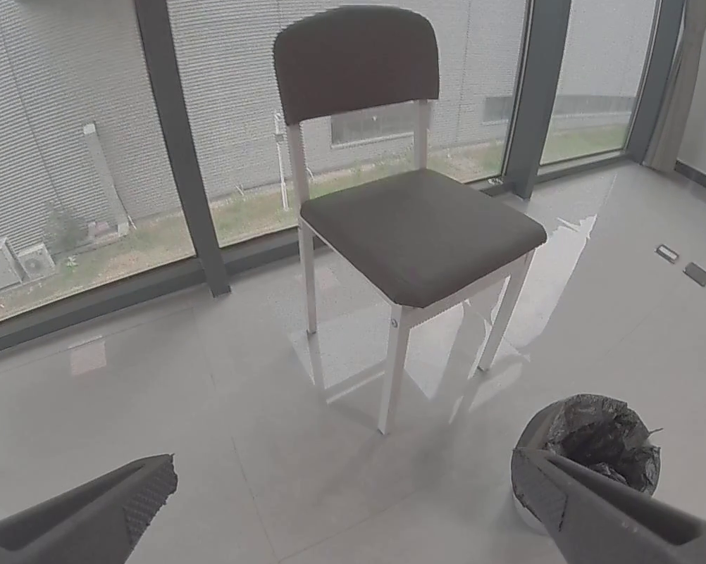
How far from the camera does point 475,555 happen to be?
59.8 centimetres

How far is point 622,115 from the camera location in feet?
6.70

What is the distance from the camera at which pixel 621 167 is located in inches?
85.43

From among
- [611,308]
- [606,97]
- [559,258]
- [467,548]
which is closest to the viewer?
[467,548]

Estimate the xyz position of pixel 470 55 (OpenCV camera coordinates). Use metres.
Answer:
(0.474, -0.896, 1.273)

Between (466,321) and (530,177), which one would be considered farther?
(530,177)

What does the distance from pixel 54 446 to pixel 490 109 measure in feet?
6.48

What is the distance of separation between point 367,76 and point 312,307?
1.928ft

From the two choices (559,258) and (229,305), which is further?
(559,258)

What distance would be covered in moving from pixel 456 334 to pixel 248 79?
0.97 metres

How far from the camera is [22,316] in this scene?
0.95 metres

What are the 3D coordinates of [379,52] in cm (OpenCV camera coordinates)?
(5.7, -46.0, 65.8)

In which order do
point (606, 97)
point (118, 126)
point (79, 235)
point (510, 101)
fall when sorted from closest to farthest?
point (118, 126) < point (79, 235) < point (510, 101) < point (606, 97)

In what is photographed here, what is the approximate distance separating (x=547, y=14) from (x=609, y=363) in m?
1.36

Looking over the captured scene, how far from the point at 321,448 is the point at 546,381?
0.62 meters

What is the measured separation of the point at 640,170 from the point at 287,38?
8.961 feet

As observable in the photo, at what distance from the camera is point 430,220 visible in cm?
67.0

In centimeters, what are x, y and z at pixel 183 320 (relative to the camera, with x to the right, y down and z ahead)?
(-52.8, 12.0, 106.7)

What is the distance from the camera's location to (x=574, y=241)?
1.44 m

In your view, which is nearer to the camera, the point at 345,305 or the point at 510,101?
the point at 345,305

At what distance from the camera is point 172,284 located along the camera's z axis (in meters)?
1.14

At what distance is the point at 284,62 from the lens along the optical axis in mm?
581

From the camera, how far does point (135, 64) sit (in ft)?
2.51
